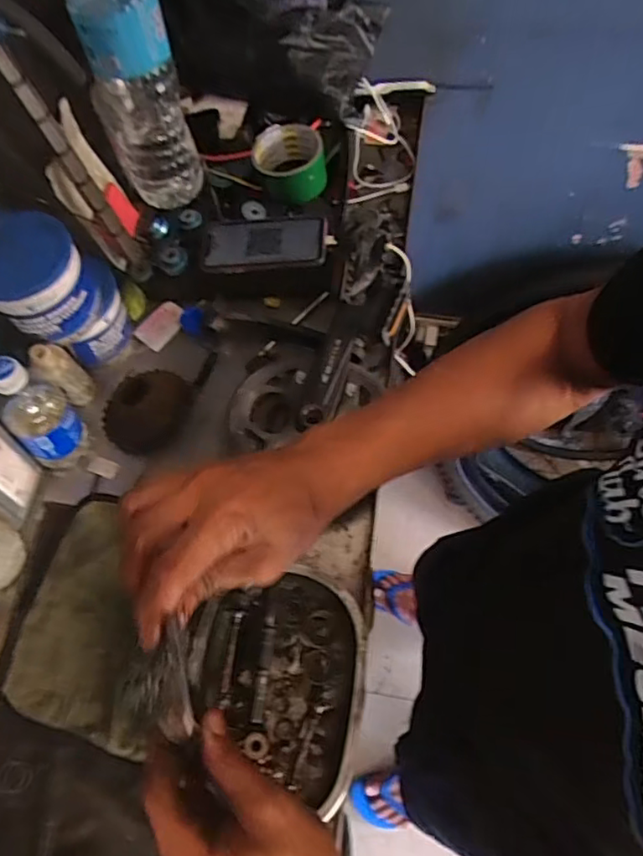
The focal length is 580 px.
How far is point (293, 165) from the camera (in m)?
0.697
